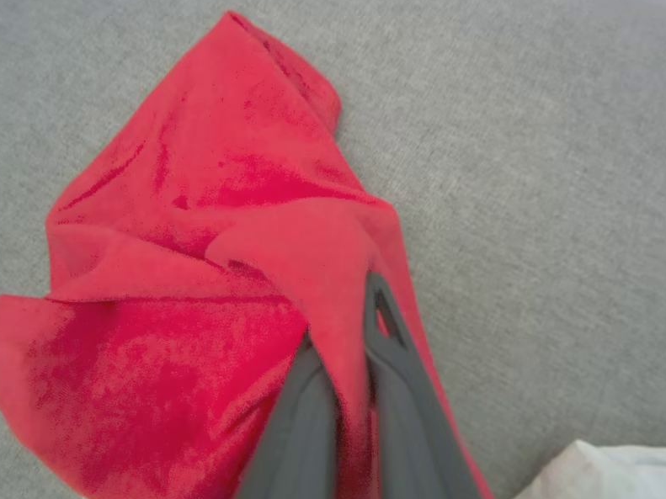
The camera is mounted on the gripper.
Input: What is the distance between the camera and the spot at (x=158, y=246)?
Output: Depth: 14.9cm.
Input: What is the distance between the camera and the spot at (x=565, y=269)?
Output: Depth: 16.9cm.
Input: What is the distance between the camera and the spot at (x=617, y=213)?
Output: Depth: 17.8cm.
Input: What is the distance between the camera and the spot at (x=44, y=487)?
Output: Depth: 15.0cm.
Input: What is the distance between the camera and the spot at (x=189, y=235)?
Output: Depth: 14.6cm.
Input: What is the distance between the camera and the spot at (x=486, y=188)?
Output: Depth: 17.9cm.
